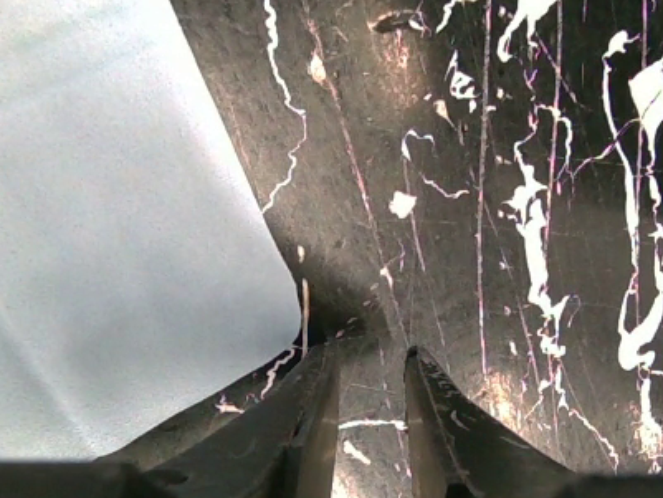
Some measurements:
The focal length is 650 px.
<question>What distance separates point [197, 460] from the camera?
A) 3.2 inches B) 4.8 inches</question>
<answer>A) 3.2 inches</answer>
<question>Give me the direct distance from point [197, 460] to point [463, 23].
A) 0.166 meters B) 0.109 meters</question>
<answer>B) 0.109 meters</answer>
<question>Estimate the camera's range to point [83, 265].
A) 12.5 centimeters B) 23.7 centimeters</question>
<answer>A) 12.5 centimeters</answer>
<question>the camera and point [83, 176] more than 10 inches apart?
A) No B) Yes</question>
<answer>A) No</answer>
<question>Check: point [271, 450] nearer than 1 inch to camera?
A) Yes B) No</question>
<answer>B) No</answer>
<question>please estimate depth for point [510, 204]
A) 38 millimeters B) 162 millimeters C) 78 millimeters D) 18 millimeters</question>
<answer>B) 162 millimeters</answer>
